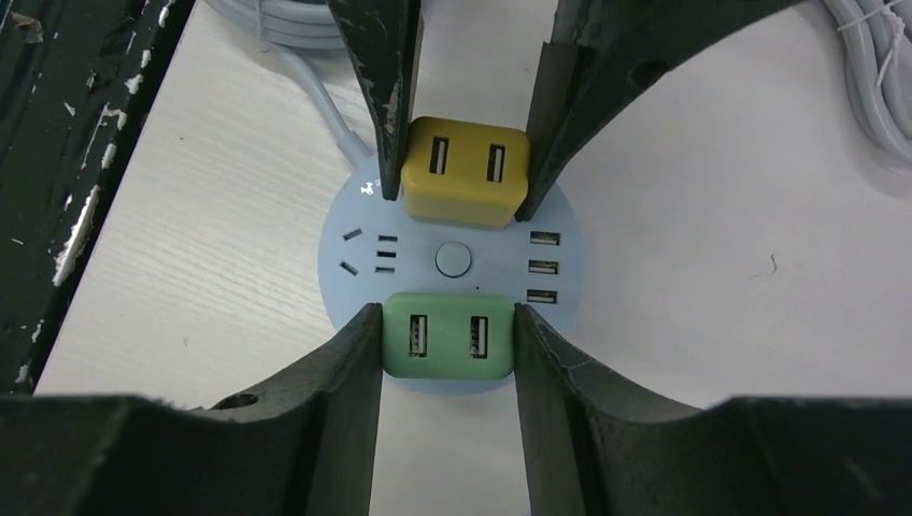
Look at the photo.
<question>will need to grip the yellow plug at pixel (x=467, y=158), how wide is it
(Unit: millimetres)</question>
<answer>approx. 38 mm</answer>
